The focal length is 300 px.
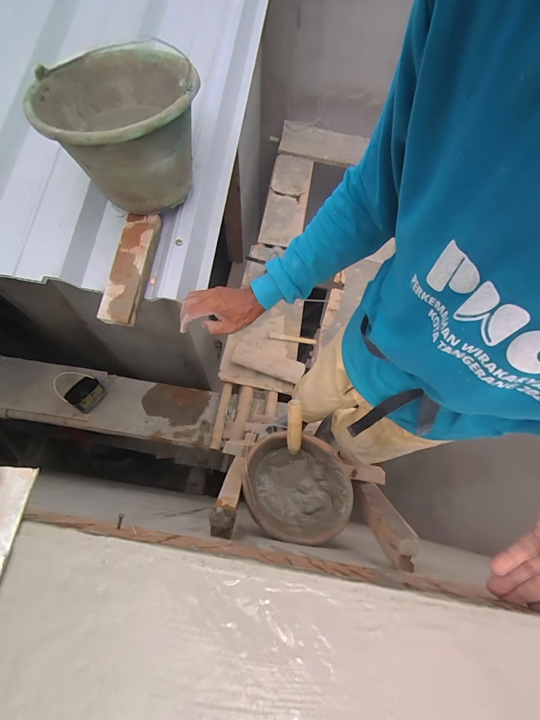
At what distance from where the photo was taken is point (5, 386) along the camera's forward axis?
1.719m

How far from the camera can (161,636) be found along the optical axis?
0.253 metres

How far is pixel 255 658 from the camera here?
9.87 inches

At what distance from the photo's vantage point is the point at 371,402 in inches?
21.60

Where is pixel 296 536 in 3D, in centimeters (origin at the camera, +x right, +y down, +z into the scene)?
(5.7, 38.0, 64.9)

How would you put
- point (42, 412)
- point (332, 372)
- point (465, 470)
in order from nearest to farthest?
point (332, 372)
point (465, 470)
point (42, 412)

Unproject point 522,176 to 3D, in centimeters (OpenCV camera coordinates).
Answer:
(13.9, -10.1, 16.7)

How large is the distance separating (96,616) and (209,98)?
87.6 cm

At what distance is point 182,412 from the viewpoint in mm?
1823

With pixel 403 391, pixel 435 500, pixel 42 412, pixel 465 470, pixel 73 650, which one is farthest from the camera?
pixel 42 412

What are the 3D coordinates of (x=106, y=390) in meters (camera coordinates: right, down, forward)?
(-0.990, 0.181, 1.825)

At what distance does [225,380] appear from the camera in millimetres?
1850

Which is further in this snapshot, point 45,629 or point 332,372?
point 332,372

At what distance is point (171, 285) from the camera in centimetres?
59.6

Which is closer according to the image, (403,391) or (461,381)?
(461,381)

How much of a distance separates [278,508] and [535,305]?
705 mm

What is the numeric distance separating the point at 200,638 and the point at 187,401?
1.656 metres

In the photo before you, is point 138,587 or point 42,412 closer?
point 138,587

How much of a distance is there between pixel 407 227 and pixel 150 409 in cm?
176.5

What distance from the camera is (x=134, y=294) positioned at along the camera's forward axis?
1.813 feet

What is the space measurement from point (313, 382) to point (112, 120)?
683mm

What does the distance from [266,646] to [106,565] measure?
0.155 metres

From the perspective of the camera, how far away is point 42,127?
0.421 m
